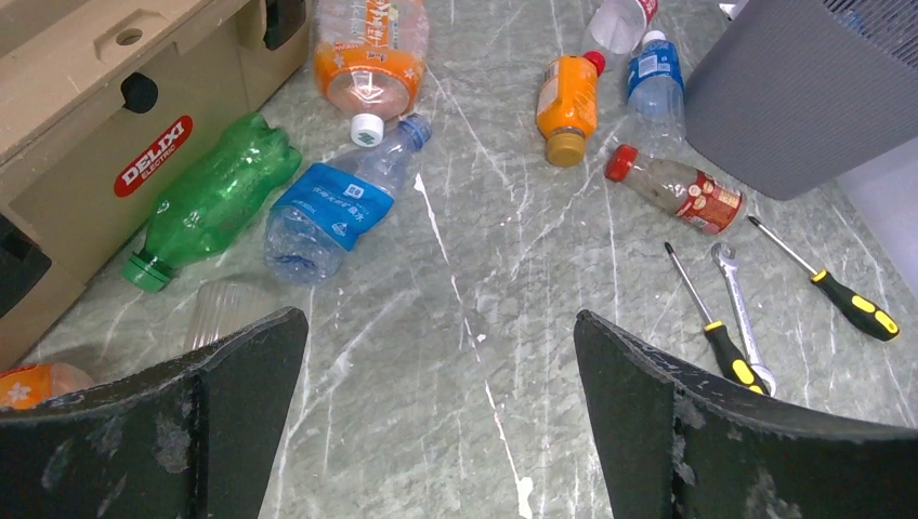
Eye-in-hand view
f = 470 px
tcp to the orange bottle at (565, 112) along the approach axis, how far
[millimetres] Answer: About 357 millimetres.
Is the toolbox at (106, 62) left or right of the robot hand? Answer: Left.
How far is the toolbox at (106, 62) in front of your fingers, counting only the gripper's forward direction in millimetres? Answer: About 140 millimetres.
